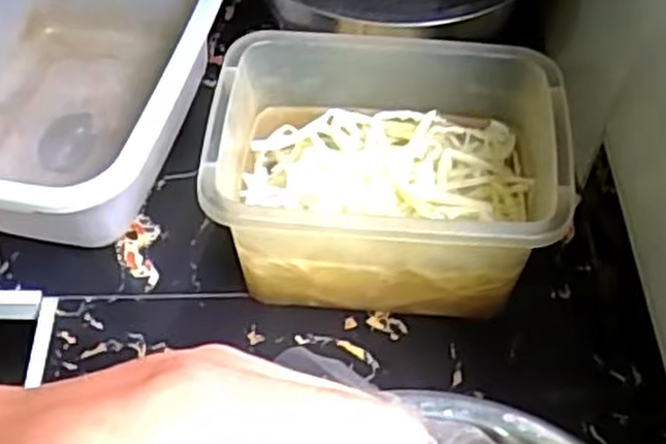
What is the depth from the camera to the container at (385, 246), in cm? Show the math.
Edges: (196, 174), (574, 174)
Physical size across the view ≈ 29.4 cm
Apparent size = 574 - 196 = 378 px
Focal length ≈ 820 px
Distance = focal length * physical size / apparent size = 820 * 29.4 / 378 = 63.8 cm
